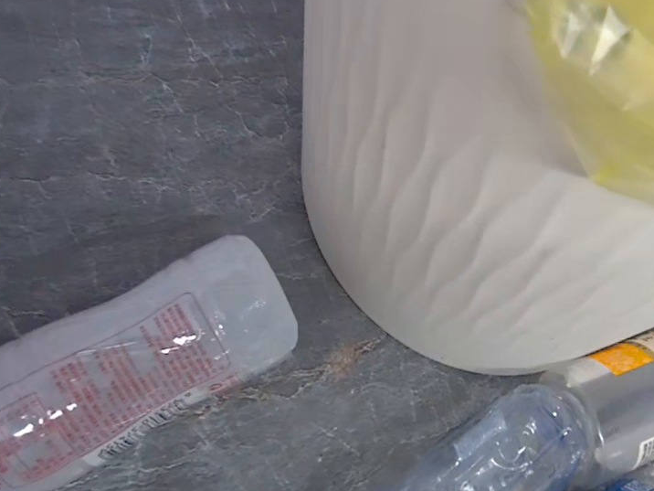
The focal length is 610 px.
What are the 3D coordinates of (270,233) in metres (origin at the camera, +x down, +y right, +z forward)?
(-0.005, -0.025, 0.342)

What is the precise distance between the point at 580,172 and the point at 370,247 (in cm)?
13.1

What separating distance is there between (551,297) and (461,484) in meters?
0.10

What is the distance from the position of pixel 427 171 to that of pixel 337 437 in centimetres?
16.2

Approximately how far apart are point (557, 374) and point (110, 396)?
193 mm

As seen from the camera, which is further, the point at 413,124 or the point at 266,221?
the point at 266,221

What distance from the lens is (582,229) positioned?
0.524 ft

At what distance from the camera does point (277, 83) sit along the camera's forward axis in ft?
1.25

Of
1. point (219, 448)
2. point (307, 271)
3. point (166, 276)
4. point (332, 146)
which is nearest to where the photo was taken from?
point (332, 146)

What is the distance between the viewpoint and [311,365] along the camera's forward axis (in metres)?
0.32

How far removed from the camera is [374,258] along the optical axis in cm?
26.6

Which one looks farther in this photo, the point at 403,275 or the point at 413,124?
the point at 403,275

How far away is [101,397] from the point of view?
9.82 inches

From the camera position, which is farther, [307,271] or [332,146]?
[307,271]

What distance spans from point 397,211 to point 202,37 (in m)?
0.21

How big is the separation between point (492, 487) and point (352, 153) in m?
0.14

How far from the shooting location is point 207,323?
0.26 meters

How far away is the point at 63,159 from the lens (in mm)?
346

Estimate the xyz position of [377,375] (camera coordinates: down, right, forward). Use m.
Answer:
(0.063, 0.028, 0.318)

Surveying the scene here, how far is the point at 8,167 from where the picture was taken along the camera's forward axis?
1.118 ft

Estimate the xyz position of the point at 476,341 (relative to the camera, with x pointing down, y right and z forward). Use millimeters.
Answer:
(41, 70, 274)

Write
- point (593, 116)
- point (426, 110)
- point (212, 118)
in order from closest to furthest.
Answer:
point (593, 116)
point (426, 110)
point (212, 118)

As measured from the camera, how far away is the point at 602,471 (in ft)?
0.87
